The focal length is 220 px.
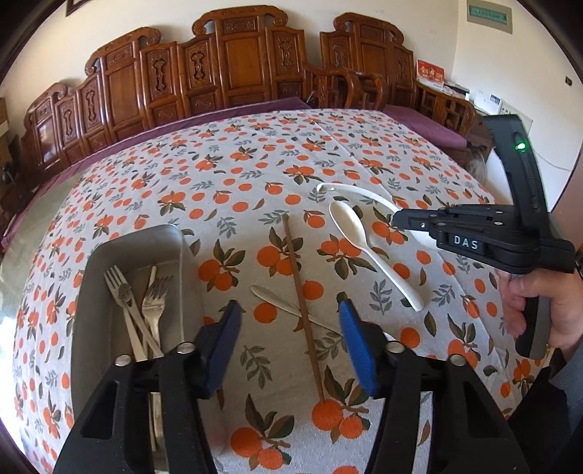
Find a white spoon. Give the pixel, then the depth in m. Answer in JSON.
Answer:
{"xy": [349, 190], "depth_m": 0.310}

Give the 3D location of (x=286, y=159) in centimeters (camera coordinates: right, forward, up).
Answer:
(-0.9, 37.1, 15.5)

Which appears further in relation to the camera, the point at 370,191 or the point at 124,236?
the point at 370,191

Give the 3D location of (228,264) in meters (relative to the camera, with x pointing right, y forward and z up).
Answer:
(-0.066, 0.229, -0.017)

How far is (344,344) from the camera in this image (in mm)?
175

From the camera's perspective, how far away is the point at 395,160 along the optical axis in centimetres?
38.7

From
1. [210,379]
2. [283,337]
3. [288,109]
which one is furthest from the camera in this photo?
[288,109]

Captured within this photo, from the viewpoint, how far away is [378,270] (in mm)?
223

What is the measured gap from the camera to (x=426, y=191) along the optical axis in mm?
320

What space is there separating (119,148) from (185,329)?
1.180 m

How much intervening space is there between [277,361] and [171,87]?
1328 millimetres

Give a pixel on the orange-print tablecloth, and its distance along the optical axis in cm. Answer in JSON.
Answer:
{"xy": [254, 175], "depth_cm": 33.6}

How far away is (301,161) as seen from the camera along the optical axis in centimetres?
36.5

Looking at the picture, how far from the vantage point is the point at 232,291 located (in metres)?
0.208

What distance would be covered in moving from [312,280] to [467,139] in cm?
143.4

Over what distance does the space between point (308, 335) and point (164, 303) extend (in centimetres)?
13.3

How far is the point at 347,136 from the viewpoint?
1.476 feet

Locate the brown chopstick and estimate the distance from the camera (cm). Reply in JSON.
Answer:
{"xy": [302, 310], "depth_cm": 19.4}

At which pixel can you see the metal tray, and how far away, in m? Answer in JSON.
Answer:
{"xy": [109, 255], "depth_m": 0.184}

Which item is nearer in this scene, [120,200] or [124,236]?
[124,236]

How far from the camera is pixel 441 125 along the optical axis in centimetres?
93.4
